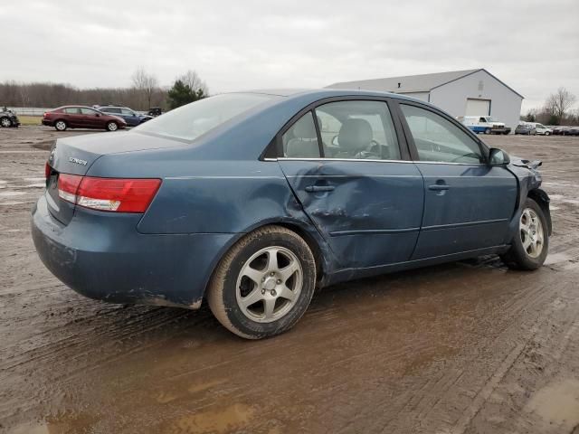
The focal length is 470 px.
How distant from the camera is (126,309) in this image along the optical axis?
330cm

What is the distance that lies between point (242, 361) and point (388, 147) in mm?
1817

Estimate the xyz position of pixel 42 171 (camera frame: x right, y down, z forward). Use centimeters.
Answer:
(-530, -98, 1001)

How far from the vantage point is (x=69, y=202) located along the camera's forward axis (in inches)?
101

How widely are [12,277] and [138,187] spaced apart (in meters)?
2.17

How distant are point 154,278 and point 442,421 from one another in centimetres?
161

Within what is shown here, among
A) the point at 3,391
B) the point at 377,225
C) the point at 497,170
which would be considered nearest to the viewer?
the point at 3,391

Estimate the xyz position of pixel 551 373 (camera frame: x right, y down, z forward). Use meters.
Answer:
(1.48, 0.89, 2.64)

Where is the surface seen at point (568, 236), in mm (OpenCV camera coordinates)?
(3475, 242, 5816)

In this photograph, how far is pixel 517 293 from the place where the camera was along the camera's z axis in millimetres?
3877

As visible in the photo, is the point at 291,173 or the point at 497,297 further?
the point at 497,297

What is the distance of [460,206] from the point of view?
3.68 metres

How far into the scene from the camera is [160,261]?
8.16 feet

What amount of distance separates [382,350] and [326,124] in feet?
4.95

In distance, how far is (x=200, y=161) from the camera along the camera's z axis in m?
2.60

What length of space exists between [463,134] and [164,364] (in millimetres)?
2981

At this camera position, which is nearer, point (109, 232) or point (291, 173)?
point (109, 232)

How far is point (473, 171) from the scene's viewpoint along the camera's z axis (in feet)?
12.6

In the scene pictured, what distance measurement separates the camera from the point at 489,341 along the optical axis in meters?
3.01

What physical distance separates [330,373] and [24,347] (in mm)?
1793

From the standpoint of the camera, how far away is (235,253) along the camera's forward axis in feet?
8.77

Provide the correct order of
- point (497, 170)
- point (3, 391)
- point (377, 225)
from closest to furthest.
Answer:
1. point (3, 391)
2. point (377, 225)
3. point (497, 170)
